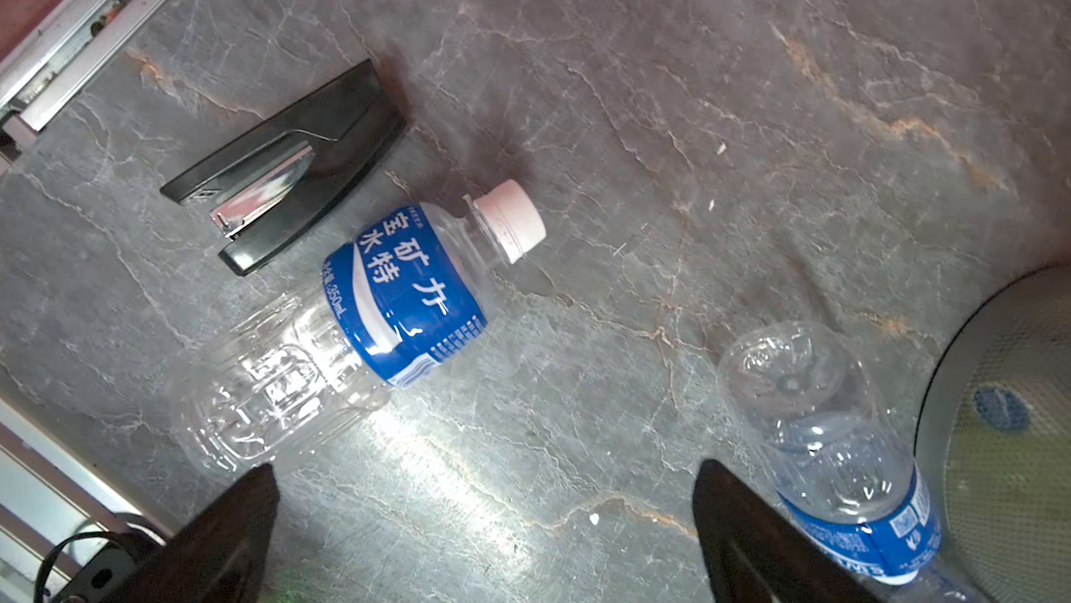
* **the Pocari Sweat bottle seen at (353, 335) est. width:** 5.2 cm
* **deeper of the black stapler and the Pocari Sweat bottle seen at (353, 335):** The black stapler
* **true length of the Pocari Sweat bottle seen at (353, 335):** 15.7 cm
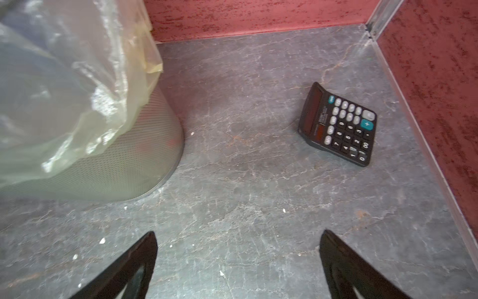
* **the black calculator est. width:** 14.4 cm
